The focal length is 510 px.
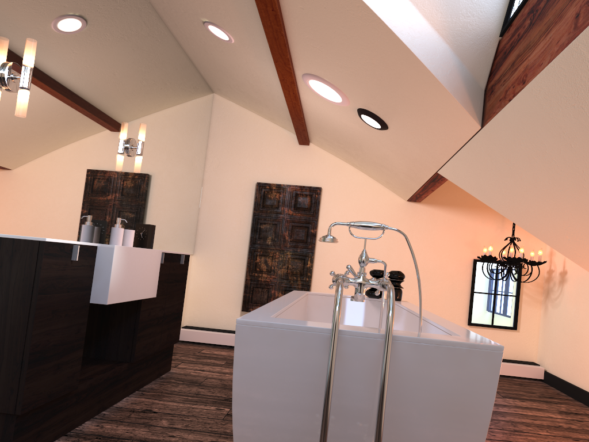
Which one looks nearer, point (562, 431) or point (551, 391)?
point (562, 431)

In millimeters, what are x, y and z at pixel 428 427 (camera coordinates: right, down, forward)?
(415, 575, 1574)

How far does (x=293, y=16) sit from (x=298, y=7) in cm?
12

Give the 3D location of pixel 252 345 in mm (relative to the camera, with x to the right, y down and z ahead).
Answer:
(-129, 319, 1572)

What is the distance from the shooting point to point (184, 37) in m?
3.88

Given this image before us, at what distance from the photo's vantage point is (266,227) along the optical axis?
197 inches

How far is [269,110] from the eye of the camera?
4743 millimetres

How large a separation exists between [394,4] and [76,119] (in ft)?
5.57

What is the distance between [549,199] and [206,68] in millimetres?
3201

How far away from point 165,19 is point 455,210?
10.1ft

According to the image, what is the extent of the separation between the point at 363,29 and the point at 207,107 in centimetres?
307

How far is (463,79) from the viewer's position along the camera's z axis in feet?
7.68

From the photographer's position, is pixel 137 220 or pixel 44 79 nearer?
pixel 44 79

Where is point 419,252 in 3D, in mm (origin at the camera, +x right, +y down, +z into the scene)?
(1204, 112, 4928)

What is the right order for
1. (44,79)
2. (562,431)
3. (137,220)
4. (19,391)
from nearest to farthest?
(19,391)
(44,79)
(562,431)
(137,220)

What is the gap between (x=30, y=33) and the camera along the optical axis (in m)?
2.25

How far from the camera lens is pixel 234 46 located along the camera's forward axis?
137 inches

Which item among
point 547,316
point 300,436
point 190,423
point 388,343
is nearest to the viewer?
point 388,343

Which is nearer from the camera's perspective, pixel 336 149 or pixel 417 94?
pixel 417 94

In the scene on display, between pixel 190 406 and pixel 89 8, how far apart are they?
2.23 metres

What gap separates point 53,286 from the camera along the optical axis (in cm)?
196

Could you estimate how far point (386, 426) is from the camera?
159 centimetres

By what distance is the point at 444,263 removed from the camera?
16.1ft
